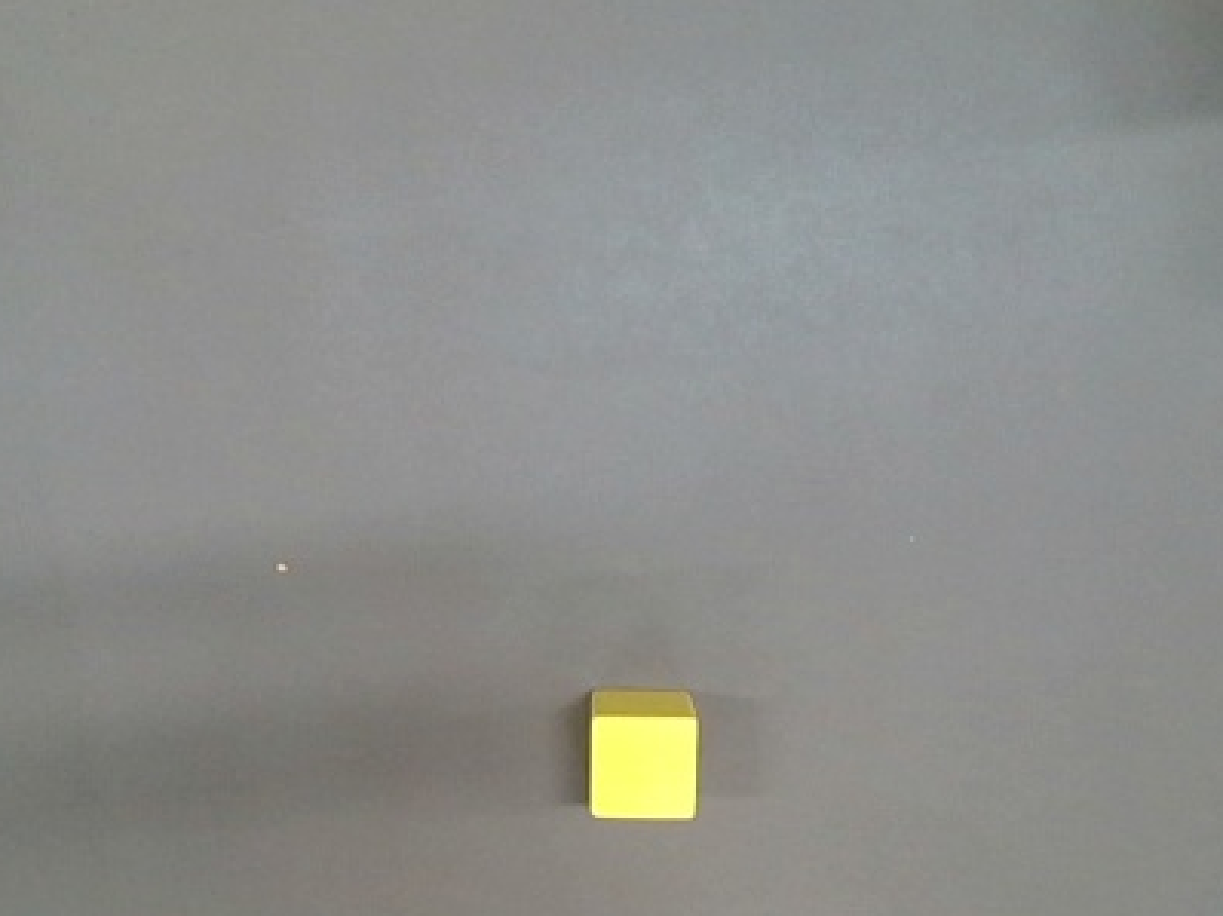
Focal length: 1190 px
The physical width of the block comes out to 5.3 centimeters.
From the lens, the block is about 55.4 centimeters away.
